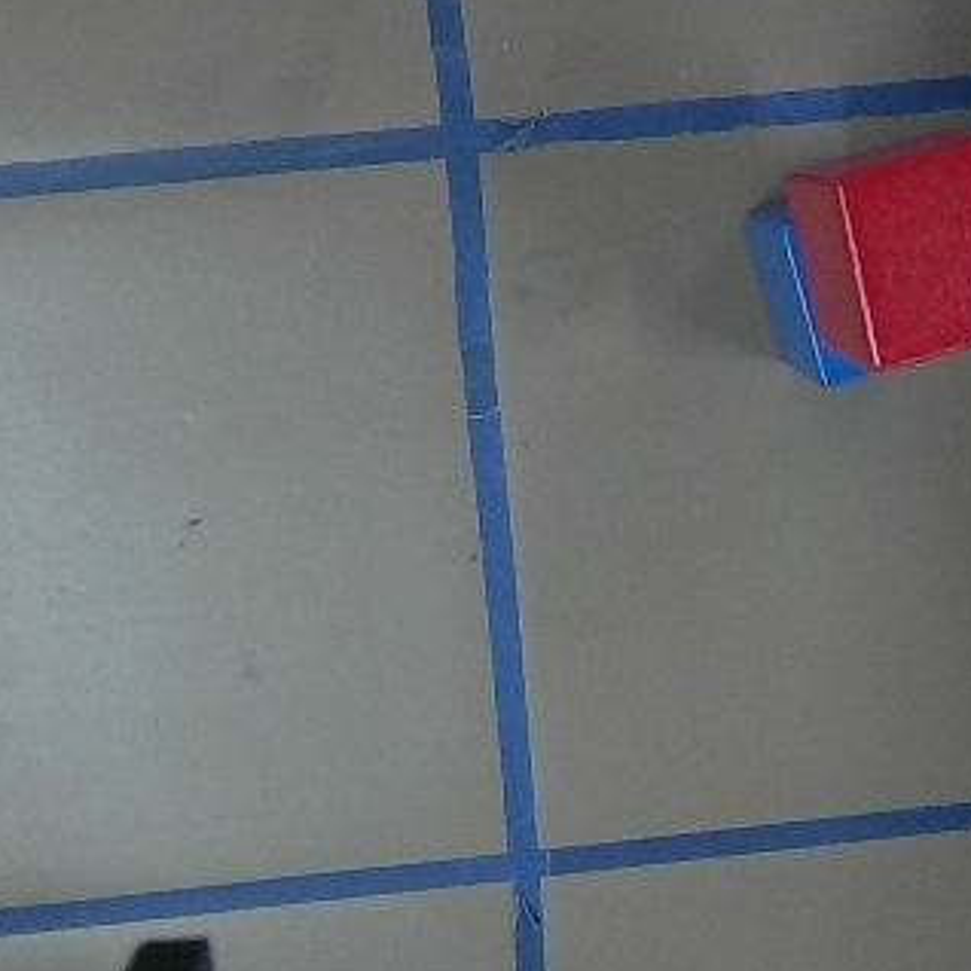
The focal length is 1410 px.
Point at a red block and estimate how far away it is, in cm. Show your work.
Location: (923, 242)
Edges: (901, 144), (952, 348)
Span in pixels = sqrt((952 - 901)**2 + (348 - 144)**2) = 210 px
Actual span ~ 5.3 cm
Depth = focal length * actual span / span in pixels = 1410 * 5.3 / 210 = 35.6 cm
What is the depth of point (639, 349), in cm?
44.3
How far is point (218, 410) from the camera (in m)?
0.44
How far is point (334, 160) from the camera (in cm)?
42.4
